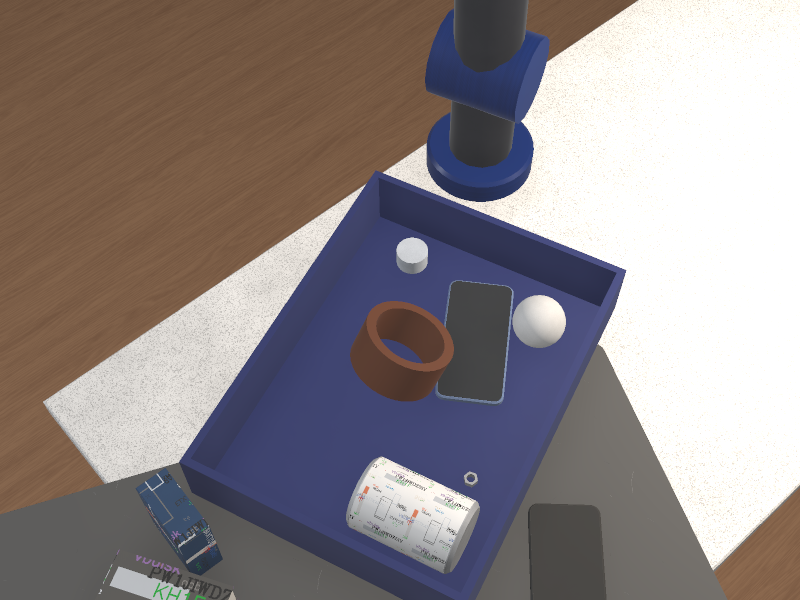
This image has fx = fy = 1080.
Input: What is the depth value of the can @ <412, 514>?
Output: 39.2 inches
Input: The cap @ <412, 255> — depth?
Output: 47.8 inches
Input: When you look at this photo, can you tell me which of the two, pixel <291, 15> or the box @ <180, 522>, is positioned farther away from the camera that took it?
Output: pixel <291, 15>
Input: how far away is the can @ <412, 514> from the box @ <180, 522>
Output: 8.3 inches
